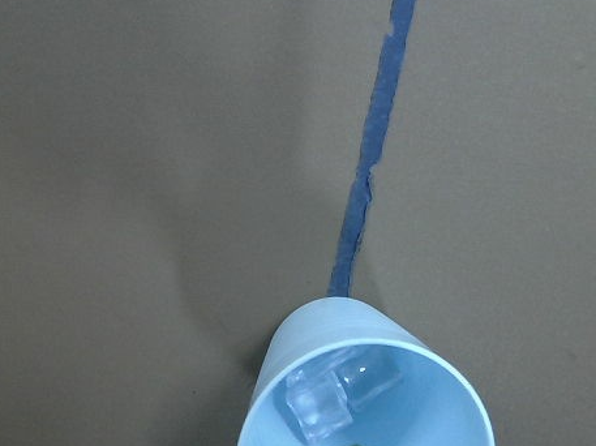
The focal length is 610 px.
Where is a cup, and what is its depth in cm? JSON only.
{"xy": [427, 423], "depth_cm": 22.3}
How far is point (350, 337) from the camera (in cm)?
18.0
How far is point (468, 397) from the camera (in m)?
0.185
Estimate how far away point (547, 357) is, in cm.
26.5
